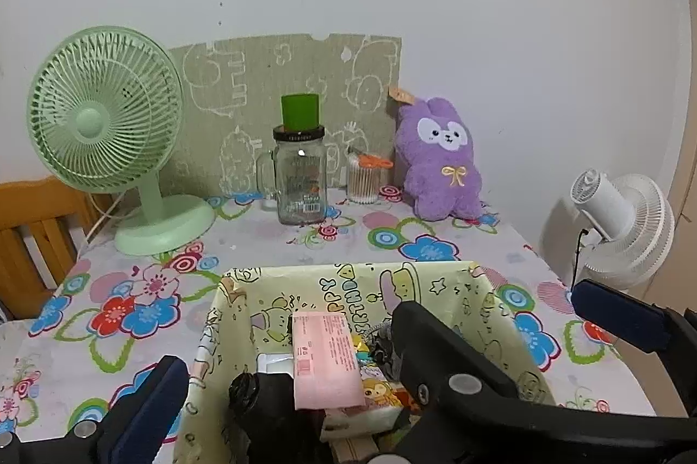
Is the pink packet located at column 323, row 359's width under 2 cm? No.
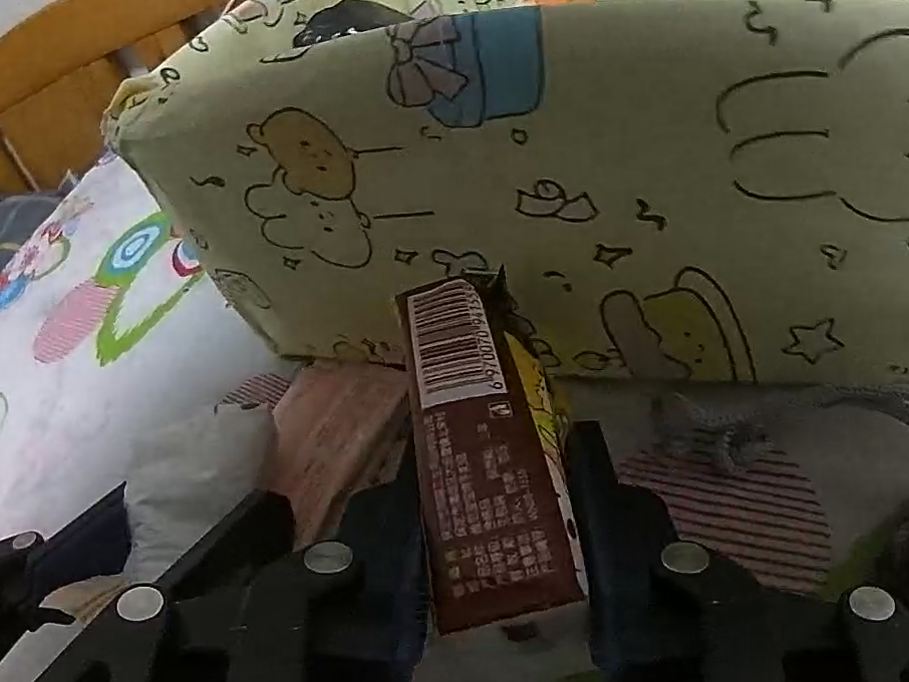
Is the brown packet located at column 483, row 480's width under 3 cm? Yes.
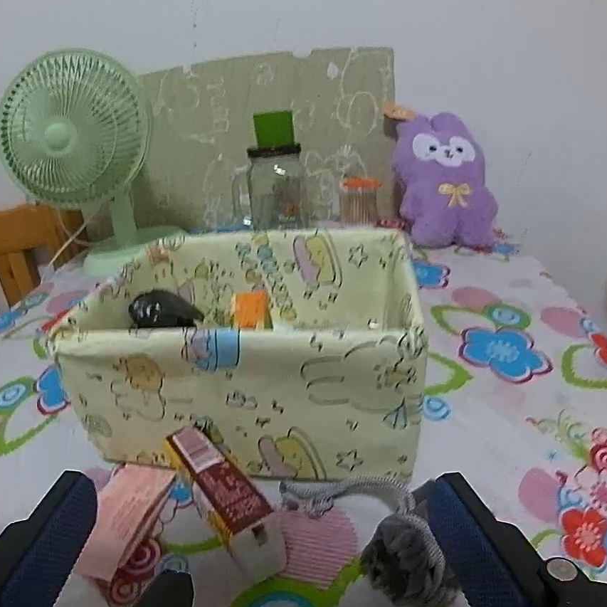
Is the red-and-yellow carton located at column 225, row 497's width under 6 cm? Yes.
